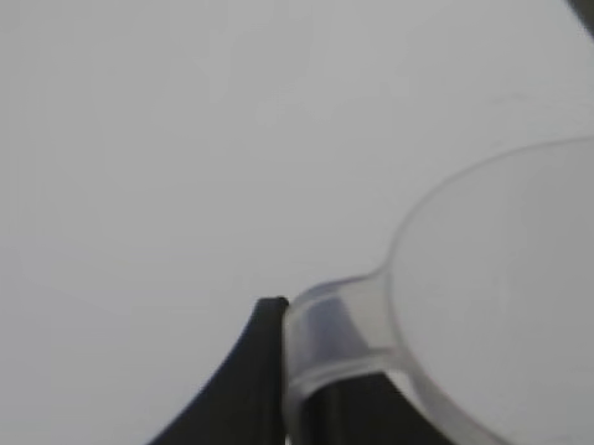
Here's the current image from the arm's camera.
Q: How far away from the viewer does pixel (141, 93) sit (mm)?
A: The camera is 395 millimetres from pixel (141, 93).
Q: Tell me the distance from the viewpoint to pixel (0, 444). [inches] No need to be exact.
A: Estimated at 16 inches.
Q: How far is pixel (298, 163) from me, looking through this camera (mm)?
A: I'd estimate 387 millimetres.
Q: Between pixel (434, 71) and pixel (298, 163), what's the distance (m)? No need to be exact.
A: Somewhere around 0.10 metres.
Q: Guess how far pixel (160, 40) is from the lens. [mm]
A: Around 393 millimetres.
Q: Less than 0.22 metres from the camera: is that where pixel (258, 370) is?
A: yep
